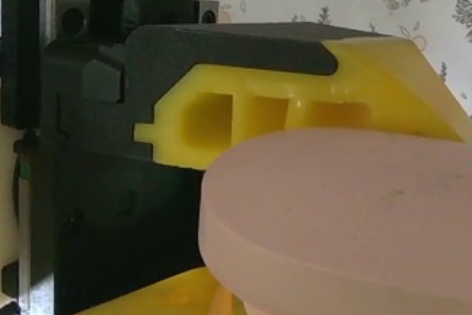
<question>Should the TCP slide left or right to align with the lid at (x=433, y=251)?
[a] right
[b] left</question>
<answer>a</answer>
